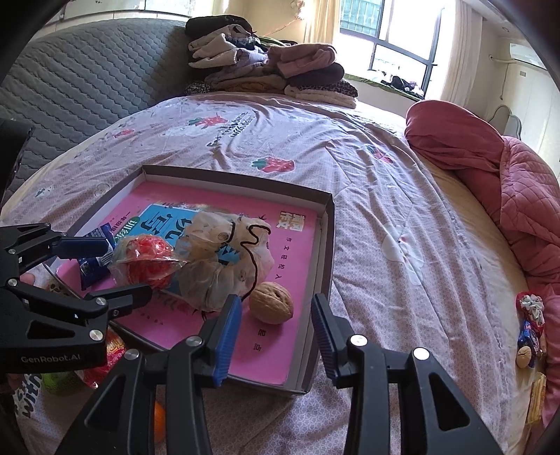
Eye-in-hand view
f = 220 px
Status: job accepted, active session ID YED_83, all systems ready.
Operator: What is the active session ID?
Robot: YED_83
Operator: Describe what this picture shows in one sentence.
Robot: Black gripper jaws are held over a bed with a patterned sheet, where a shallow box holds a walnut-like object and some items in clear plastic, with folded clothes piled further back.
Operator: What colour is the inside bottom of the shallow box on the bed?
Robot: Mostly pink
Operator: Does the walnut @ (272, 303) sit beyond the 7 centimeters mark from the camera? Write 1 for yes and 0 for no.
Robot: 1
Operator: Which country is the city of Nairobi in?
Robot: Kenya
